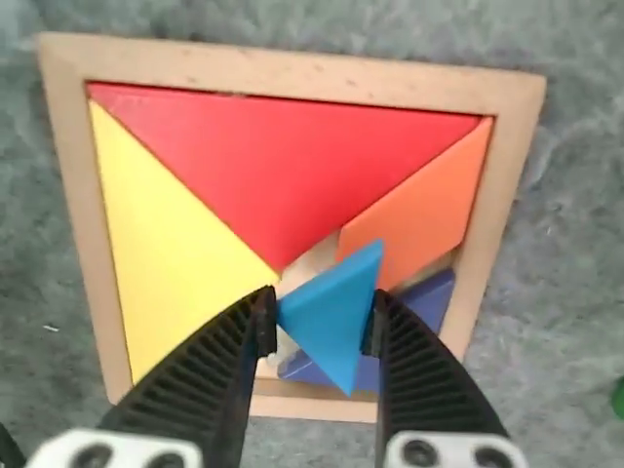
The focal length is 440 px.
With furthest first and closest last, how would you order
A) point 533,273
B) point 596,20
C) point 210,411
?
1. point 533,273
2. point 596,20
3. point 210,411

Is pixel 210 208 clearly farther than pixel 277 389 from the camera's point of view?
No

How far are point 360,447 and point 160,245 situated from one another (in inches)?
4.77

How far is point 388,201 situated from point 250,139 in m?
0.044

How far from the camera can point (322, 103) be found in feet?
0.389

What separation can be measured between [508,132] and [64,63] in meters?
0.118

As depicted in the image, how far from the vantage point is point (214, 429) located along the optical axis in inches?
3.10

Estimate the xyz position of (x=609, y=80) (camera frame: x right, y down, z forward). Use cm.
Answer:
(8.0, -4.0, 11.8)

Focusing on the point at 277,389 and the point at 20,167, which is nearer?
the point at 20,167

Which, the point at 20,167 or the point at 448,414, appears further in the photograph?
the point at 20,167

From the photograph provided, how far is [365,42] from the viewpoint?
116 mm

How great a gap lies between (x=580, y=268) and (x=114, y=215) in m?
0.149

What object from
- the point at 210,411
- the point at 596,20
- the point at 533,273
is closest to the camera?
the point at 210,411

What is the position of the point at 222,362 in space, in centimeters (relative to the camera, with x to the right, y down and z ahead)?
(-1.8, 2.9, 9.5)

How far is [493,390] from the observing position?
0.559 ft

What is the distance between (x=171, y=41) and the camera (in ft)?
0.386

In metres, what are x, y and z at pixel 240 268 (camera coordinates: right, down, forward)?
(-0.022, 0.013, 0.141)

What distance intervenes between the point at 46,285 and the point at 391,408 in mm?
129

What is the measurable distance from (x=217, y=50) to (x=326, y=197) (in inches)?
1.92

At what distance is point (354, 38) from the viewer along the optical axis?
11.6cm

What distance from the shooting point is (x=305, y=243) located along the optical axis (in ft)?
0.449

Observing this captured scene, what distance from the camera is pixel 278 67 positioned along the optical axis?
11.4cm

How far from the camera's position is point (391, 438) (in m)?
0.078
